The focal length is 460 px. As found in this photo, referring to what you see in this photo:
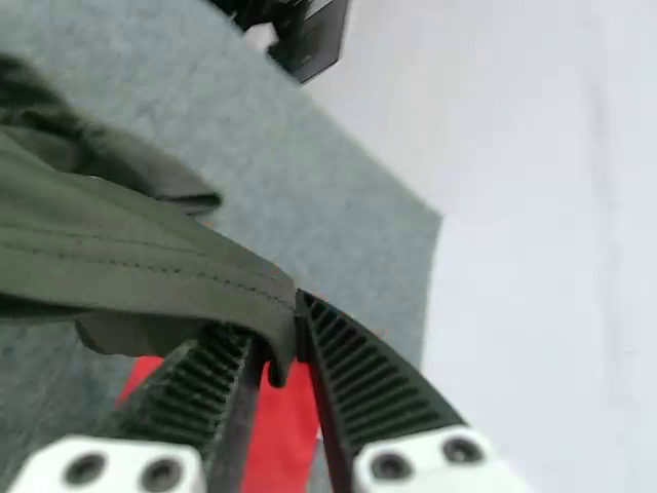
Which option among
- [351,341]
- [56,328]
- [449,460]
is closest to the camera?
[449,460]

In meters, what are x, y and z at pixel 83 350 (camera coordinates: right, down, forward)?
(-0.169, 0.078, 0.332)

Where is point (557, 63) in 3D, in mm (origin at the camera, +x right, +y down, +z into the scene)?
(351, -265, 698)

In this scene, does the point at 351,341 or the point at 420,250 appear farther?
the point at 420,250

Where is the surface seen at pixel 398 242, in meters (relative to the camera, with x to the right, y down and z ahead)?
(0.103, 0.003, 0.633)

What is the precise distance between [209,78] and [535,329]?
45.1cm

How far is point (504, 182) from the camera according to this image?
2.192 ft

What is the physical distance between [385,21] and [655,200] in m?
0.816

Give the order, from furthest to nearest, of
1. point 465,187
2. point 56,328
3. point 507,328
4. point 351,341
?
1. point 465,187
2. point 507,328
3. point 56,328
4. point 351,341

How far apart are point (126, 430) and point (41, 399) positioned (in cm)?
28.2

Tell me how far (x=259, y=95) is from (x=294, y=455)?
1.182 feet

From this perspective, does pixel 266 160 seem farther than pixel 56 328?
Yes

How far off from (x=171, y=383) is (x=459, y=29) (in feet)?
3.185

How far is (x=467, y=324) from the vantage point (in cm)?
60.2

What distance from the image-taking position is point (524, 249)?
598 mm

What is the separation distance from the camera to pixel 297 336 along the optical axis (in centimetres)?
13.0

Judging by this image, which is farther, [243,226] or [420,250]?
[420,250]

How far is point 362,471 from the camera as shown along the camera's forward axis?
73 millimetres

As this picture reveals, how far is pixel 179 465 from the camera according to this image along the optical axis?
0.072 metres

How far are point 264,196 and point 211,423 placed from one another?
406 millimetres

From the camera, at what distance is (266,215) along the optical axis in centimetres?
48.0

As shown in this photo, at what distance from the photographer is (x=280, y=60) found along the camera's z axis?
138.8cm

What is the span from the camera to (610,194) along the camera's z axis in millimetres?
552
